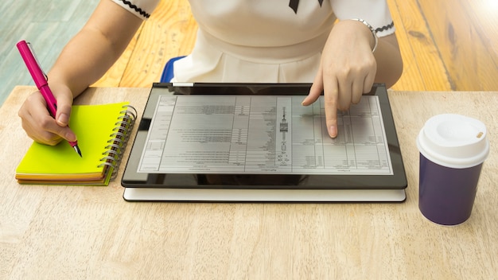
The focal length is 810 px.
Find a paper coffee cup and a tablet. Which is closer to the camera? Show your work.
Paper coffee cup: at (450, 166), depth ≈ 82.6 cm
Tablet: at (262, 147), depth ≈ 96.0 cm
Compare the depths: 82.6 < 96.0
Closer to the camera: paper coffee cup
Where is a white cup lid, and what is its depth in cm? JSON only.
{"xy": [453, 141], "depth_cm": 81.9}
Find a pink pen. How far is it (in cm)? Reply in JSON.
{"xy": [41, 82], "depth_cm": 102.0}
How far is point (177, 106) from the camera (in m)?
1.034
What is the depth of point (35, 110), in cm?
101.3
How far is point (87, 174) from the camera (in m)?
0.964
